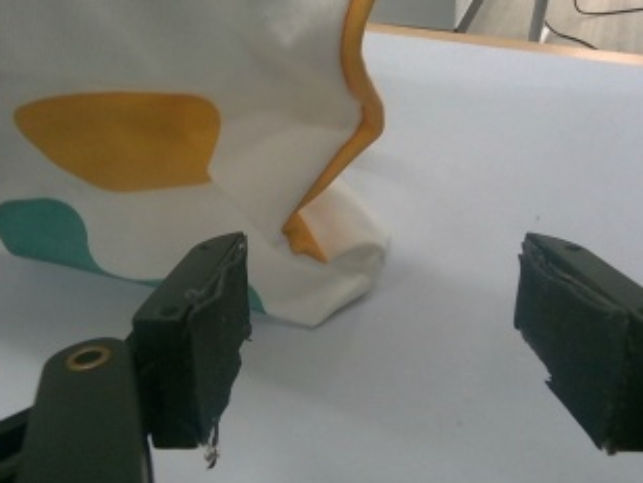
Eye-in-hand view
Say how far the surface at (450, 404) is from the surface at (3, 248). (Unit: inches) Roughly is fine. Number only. 10
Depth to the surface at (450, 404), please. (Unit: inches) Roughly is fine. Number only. 8
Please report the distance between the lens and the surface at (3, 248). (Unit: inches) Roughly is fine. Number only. 10
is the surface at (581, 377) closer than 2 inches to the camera no
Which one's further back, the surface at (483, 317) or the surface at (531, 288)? surface at (483, 317)
